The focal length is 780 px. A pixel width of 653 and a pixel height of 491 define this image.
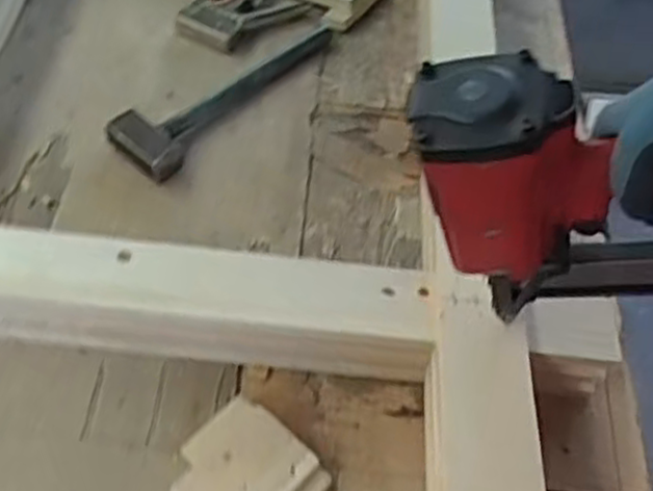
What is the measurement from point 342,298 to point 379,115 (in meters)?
0.316

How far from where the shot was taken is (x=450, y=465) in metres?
0.567

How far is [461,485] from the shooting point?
22.02 inches

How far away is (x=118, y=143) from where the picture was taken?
797 mm

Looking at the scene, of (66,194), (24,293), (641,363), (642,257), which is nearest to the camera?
(642,257)

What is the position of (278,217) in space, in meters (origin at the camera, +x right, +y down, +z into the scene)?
(-0.049, -0.028, 0.795)

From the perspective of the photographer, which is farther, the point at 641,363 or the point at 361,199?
the point at 641,363

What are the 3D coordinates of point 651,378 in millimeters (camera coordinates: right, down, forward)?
(584, 239, 1442)

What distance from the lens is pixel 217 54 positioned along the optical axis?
919 mm

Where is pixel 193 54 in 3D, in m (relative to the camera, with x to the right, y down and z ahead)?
(-0.156, -0.224, 0.915)

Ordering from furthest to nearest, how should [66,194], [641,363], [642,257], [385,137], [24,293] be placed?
[641,363] → [385,137] → [66,194] → [24,293] → [642,257]

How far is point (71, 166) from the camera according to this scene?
0.812m

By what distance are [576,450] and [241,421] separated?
0.283 m

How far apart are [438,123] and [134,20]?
621 mm

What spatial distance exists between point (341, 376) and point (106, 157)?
0.349 meters

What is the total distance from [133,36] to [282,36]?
0.182m

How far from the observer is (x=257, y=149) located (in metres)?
0.842

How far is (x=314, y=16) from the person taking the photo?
3.247ft

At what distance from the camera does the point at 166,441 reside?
63.9cm

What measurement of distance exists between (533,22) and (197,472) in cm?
74.3

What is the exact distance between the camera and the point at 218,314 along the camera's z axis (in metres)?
0.638

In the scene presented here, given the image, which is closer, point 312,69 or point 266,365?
point 266,365

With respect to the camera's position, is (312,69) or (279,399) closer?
(279,399)
